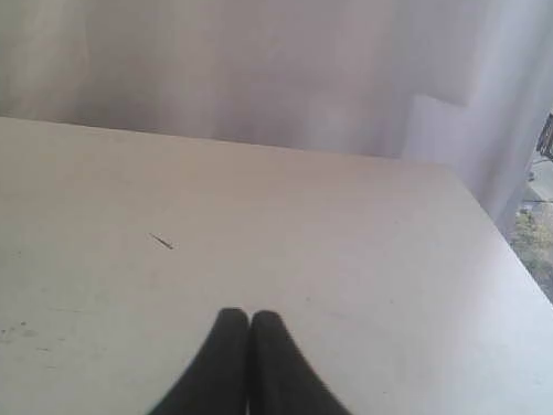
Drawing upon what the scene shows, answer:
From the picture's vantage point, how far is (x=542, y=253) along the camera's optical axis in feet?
6.213

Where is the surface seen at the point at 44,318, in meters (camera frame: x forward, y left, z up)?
(0.412, 0.177, -0.085)

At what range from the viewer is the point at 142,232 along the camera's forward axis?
1.755 ft

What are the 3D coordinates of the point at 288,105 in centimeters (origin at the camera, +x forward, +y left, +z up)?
(77.3, -1.7, 14.5)

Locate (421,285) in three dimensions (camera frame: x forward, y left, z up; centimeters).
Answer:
(49.7, -12.9, -6.9)

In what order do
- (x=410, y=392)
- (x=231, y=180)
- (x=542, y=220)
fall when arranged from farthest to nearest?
(x=542, y=220) > (x=231, y=180) > (x=410, y=392)

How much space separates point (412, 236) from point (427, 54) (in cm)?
28.8

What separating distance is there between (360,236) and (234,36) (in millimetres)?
339

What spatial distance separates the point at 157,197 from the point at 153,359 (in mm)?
254

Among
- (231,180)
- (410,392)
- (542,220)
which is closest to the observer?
(410,392)

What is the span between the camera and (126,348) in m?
0.392

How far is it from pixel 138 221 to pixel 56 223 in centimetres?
7.9

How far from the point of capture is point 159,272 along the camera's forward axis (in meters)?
0.478

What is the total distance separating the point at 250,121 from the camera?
787 millimetres

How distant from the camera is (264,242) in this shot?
0.538 metres

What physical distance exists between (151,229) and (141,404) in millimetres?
223

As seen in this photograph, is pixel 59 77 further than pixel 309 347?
Yes

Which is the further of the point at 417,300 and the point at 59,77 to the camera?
the point at 59,77

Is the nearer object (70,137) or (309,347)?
(309,347)

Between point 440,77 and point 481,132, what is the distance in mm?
99

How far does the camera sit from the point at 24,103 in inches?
31.08

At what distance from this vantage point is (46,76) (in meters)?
0.768

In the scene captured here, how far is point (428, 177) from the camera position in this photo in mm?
714
